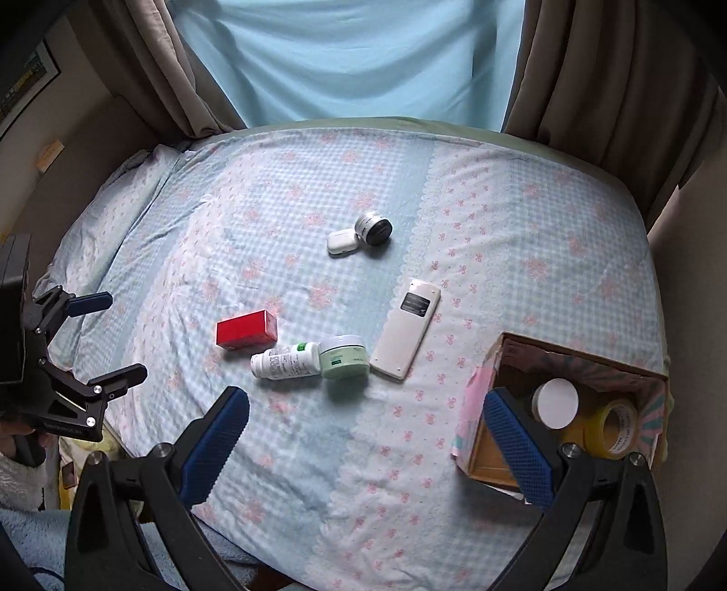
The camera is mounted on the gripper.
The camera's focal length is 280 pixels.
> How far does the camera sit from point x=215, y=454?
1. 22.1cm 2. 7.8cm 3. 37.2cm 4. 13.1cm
2. 7.8cm
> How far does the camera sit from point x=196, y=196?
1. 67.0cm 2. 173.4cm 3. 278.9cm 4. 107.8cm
1. 67.0cm
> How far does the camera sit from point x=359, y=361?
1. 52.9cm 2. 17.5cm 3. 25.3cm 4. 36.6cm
4. 36.6cm
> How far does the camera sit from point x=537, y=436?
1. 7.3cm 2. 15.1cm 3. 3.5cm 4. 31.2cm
1. 7.3cm
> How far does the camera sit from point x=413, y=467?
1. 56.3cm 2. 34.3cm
2. 34.3cm
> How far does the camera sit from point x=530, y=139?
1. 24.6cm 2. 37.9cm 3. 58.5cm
3. 58.5cm
